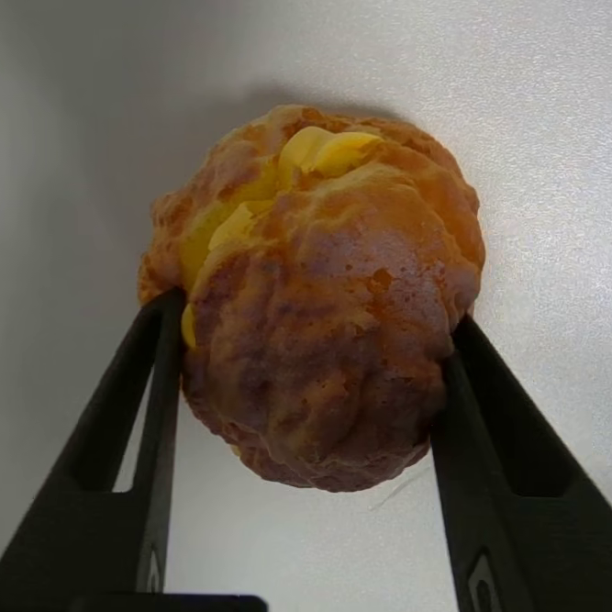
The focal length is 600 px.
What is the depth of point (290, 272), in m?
0.10
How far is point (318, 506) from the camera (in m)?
0.17
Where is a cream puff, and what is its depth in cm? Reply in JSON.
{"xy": [314, 304], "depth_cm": 9.7}
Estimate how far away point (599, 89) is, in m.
0.13
